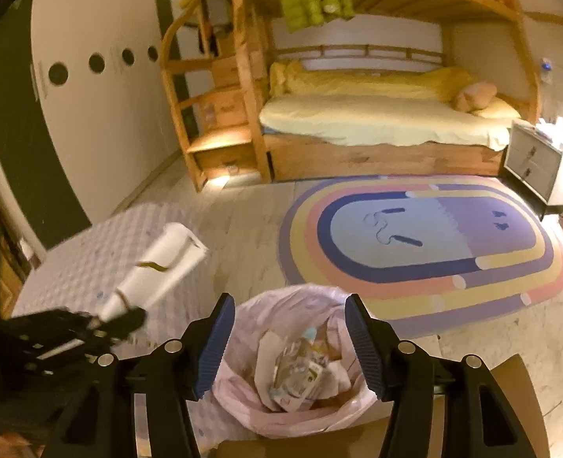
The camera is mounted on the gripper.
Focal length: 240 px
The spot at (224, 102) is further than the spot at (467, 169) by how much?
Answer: 12.1 in.
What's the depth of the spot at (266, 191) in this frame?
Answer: 50.8 in.
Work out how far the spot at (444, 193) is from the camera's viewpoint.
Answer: 40.5 in.
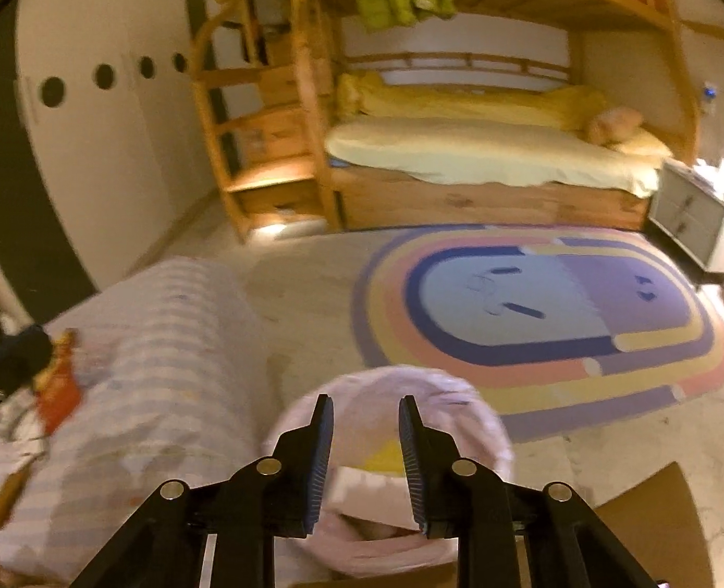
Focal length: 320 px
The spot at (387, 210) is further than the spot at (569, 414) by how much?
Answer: 27.0 in.
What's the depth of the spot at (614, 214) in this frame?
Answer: 43.7 in.
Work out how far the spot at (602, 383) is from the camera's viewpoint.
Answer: 23.9 in.
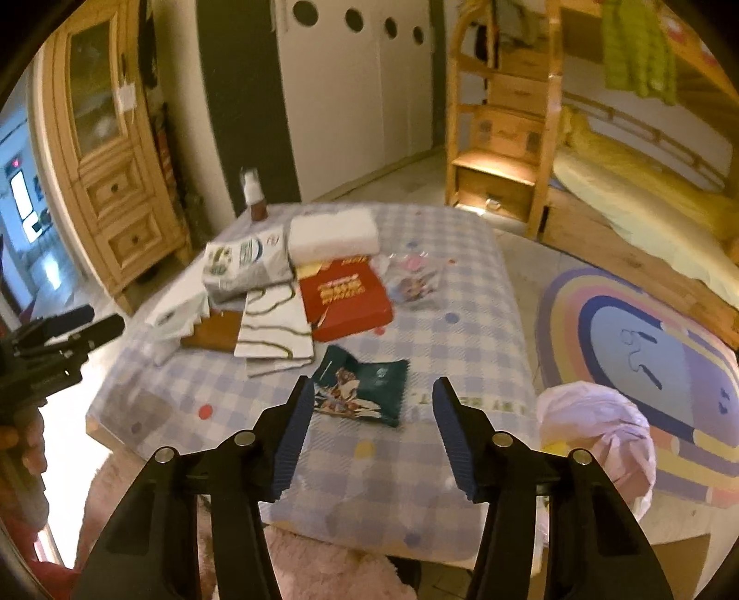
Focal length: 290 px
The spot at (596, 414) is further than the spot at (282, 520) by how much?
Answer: 8.4 in.
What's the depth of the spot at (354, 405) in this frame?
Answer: 7.4 in.
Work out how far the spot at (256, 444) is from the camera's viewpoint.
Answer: 2.8 in.
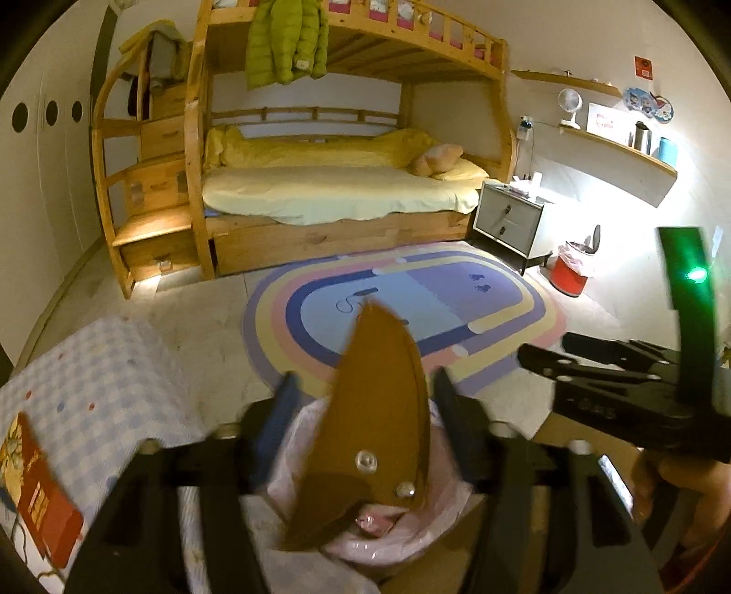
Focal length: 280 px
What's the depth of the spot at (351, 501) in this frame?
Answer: 3.0 in.
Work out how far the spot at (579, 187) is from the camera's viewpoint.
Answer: 46.9 in.
